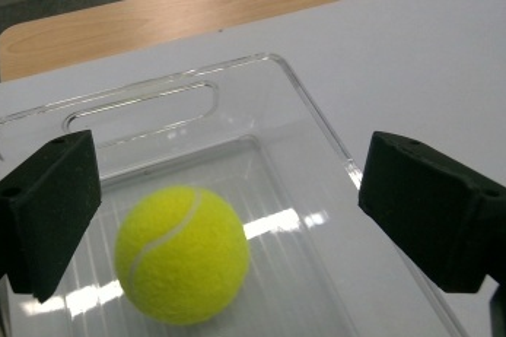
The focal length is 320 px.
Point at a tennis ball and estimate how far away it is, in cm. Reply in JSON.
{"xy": [183, 254], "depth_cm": 13.6}
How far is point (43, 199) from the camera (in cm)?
7.0
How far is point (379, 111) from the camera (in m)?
0.25
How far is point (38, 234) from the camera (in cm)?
6.9
